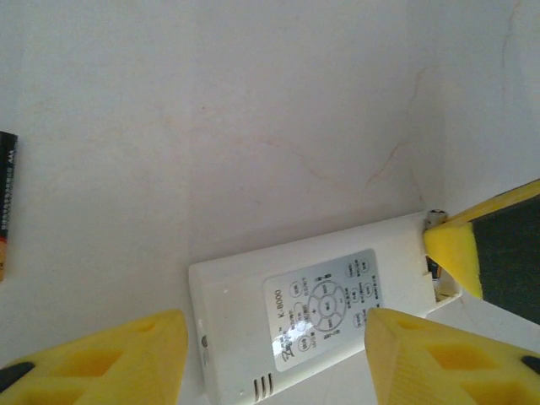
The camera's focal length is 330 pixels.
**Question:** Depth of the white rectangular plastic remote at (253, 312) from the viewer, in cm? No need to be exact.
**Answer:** 12

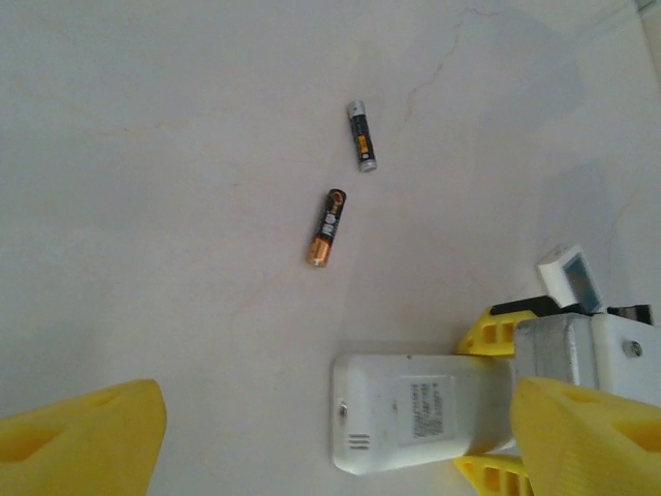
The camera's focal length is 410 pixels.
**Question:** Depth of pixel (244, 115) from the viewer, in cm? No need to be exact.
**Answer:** 20

